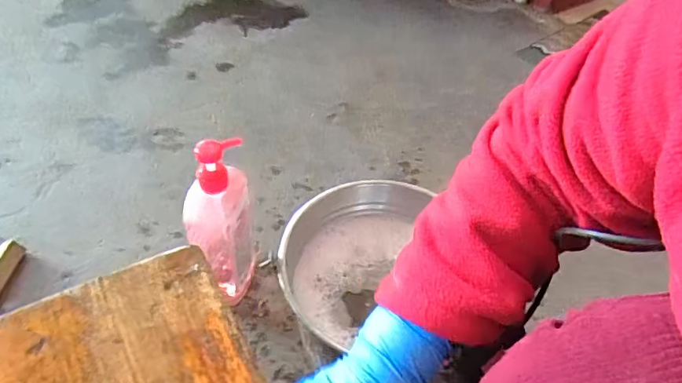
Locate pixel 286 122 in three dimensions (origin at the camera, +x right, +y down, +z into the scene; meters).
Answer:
(-0.109, -0.138, 1.006)

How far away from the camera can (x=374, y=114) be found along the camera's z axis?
1.040 metres

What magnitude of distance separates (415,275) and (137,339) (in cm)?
24.8

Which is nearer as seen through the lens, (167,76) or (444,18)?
(167,76)

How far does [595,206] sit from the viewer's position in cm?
30.3

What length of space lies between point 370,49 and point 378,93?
0.675ft

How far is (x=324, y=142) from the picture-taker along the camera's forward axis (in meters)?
0.974

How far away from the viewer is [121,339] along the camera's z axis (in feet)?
1.413

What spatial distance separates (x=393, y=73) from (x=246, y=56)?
34.8 centimetres

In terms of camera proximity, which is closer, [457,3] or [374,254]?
[374,254]

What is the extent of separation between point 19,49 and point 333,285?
0.975m

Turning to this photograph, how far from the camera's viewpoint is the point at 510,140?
36.6cm

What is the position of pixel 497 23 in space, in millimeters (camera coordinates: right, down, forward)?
(416, -448, 1335)

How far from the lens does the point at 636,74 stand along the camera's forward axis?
221mm

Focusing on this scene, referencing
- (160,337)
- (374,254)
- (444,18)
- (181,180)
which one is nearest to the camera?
(160,337)

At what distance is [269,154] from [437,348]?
64.3 centimetres

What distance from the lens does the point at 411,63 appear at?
4.041 feet

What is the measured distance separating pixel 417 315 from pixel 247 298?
16.96 inches

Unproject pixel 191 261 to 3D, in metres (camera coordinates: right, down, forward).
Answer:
(-0.145, 0.068, 0.488)

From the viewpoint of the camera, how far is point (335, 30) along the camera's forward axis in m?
1.325

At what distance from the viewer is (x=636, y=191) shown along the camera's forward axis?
0.836 feet

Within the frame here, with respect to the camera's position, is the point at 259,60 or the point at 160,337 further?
the point at 259,60

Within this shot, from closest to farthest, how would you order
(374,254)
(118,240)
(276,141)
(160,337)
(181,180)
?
1. (160,337)
2. (374,254)
3. (118,240)
4. (181,180)
5. (276,141)
